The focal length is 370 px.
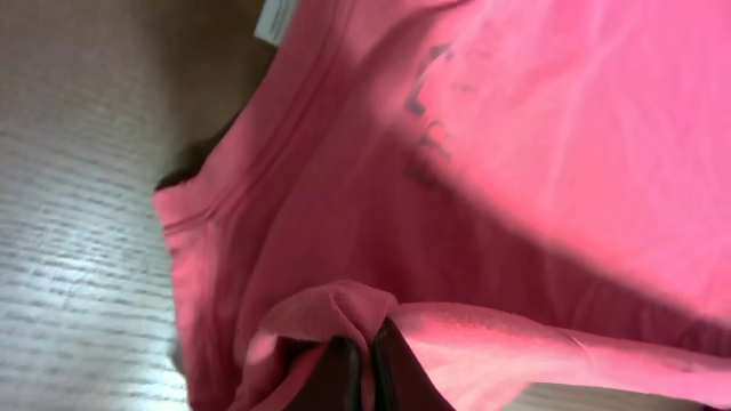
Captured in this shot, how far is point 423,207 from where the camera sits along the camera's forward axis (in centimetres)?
20.9

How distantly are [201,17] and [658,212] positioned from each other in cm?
37.2

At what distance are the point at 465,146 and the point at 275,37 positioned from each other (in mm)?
116

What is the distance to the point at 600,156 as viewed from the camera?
0.871ft

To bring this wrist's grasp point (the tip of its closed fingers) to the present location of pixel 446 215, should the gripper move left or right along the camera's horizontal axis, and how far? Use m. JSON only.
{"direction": "right", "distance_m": 0.046}

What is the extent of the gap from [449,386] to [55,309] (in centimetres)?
21.2

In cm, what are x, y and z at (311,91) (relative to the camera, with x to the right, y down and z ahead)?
(-2.6, -5.1, 16.6)

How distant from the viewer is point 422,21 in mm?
178

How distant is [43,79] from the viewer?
12.4 centimetres

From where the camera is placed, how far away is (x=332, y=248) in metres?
0.185

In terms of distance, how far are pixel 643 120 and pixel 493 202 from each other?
15.1cm

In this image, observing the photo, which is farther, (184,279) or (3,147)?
(184,279)

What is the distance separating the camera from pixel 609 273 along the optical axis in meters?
0.302

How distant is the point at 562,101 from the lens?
0.767 feet

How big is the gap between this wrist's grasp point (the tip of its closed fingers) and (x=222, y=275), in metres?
0.094

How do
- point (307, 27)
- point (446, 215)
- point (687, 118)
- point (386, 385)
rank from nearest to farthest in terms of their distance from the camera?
1. point (386, 385)
2. point (307, 27)
3. point (446, 215)
4. point (687, 118)

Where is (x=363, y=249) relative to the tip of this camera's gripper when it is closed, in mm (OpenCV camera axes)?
(-1, -11, 99)

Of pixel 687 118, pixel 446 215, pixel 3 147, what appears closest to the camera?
pixel 3 147

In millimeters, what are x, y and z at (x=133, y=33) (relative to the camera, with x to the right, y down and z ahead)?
(-84, -62, 132)

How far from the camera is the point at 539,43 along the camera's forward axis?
215 mm

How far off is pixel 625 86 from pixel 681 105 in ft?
0.249

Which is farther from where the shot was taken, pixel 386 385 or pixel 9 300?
pixel 9 300

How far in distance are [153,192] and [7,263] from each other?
5.4 cm

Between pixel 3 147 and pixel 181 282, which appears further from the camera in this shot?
pixel 181 282

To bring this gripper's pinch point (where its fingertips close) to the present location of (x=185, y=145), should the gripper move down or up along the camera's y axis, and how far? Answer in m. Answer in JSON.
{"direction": "up", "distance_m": 0.058}

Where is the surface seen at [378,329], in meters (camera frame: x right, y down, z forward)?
(0.002, 0.028, 0.084)

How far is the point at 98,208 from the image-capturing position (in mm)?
141
